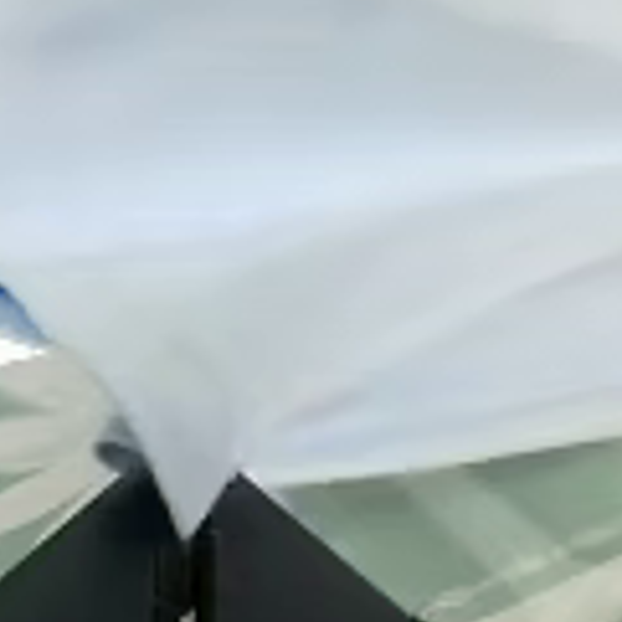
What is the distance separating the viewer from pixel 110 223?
0.235 meters

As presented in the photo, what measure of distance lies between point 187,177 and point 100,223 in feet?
0.066

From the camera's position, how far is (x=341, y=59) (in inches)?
9.68

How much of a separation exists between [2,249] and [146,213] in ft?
0.099

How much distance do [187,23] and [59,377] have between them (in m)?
0.080

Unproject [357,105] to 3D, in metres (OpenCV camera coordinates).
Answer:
(0.009, -0.042, 0.255)

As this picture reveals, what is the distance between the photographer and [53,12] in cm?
20.7

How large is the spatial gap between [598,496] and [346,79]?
244 mm

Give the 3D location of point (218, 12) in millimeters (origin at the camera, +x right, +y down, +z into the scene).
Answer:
(-17, -54, 225)

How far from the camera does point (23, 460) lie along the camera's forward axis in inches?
10.31

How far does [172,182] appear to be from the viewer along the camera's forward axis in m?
0.240

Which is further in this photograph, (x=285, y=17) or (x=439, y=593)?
(x=439, y=593)

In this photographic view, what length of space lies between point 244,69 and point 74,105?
3.5 centimetres

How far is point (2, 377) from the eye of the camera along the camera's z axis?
0.246m

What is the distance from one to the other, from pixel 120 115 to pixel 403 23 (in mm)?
62

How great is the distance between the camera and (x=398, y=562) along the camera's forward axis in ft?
1.260

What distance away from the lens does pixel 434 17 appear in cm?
25.2

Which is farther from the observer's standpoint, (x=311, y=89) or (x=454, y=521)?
(x=454, y=521)

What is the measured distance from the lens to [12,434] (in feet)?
0.840

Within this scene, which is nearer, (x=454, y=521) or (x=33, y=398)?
(x=33, y=398)

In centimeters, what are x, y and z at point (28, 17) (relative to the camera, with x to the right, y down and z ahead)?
(-4.7, -4.9, 20.5)
